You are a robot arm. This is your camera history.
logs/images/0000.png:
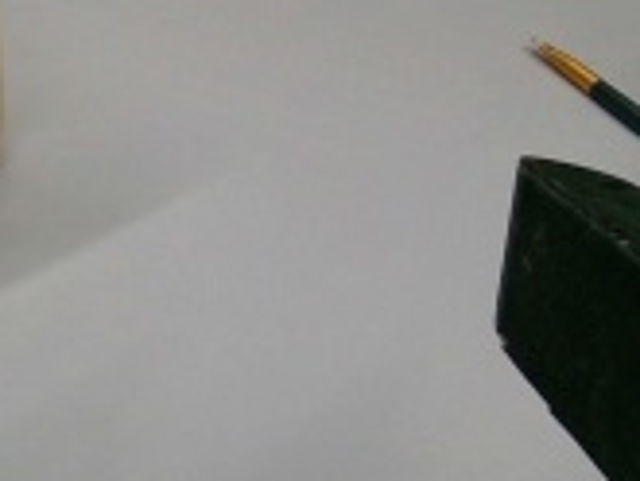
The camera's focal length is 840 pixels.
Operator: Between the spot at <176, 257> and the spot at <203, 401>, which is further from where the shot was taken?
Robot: The spot at <176, 257>
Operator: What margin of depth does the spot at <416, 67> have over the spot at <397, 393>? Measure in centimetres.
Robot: 14.6 centimeters
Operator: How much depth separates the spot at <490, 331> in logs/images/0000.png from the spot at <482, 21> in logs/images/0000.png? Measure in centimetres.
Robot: 16.8 centimeters
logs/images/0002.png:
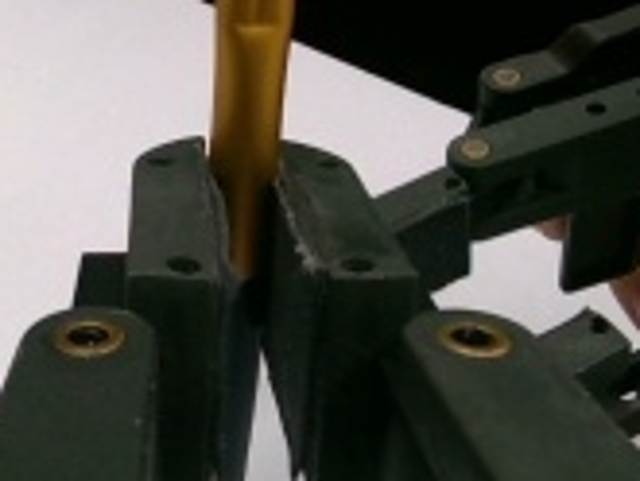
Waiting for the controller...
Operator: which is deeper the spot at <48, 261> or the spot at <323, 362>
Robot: The spot at <48, 261>
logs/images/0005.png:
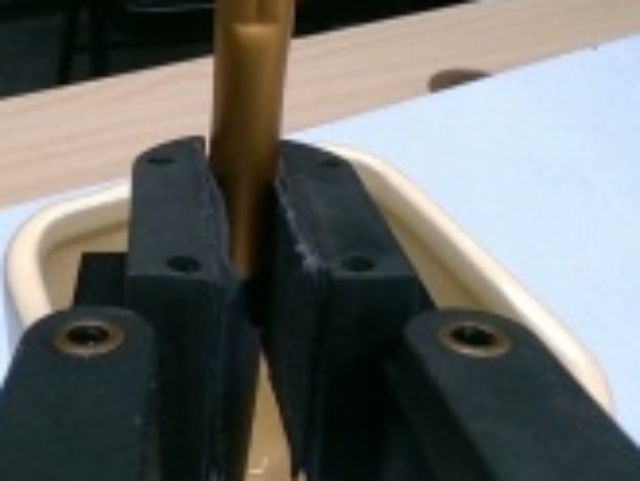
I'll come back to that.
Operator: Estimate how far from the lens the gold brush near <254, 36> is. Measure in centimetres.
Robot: 9.9 centimeters
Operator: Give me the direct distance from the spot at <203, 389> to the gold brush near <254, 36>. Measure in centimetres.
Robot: 4.2 centimeters
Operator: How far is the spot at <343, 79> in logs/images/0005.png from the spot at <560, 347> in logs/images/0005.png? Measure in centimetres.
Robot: 33.5 centimeters
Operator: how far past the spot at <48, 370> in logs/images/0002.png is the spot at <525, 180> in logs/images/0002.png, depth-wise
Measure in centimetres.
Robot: 10.5 centimeters
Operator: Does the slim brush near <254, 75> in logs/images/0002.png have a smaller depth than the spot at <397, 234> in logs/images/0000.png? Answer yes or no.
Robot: Yes
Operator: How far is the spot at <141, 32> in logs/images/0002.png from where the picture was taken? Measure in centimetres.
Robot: 50.8 centimeters
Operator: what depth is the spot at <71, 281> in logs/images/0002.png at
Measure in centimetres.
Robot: 31.4 centimeters
